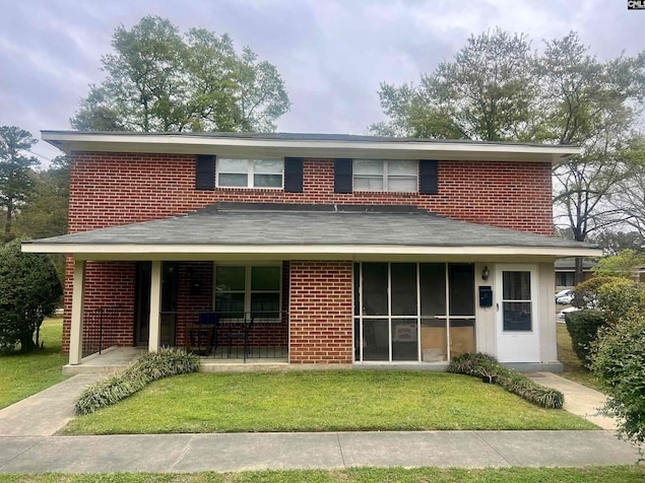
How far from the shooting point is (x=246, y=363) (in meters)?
7.96

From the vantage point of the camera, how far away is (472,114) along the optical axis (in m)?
24.2

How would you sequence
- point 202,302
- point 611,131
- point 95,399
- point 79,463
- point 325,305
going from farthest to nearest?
point 611,131, point 202,302, point 325,305, point 95,399, point 79,463

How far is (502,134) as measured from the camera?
23423 mm

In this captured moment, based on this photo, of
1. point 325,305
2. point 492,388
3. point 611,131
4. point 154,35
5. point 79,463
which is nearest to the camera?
point 79,463

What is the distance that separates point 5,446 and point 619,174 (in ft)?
86.0

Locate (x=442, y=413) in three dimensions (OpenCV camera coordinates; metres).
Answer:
(1.65, 2.37, 5.38)

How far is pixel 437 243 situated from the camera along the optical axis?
7.56 metres

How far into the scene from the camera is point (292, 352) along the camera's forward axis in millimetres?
7905

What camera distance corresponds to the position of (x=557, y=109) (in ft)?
71.6

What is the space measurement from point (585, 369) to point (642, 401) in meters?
6.29

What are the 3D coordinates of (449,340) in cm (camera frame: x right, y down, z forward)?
(265, 207, 816)

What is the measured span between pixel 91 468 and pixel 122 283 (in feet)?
21.6

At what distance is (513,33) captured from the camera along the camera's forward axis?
23015 mm

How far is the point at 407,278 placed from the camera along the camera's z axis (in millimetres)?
8198

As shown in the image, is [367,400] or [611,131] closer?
[367,400]

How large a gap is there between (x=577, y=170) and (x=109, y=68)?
1137 inches

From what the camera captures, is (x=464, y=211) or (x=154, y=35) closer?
(x=464, y=211)

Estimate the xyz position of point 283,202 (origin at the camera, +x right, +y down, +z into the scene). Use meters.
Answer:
(-1.03, -1.04, 10.43)

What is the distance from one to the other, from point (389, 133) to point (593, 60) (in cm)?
1188

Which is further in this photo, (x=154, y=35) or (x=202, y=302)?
(x=154, y=35)

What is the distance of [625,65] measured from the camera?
20.2 m

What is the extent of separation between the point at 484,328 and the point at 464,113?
64.7 feet
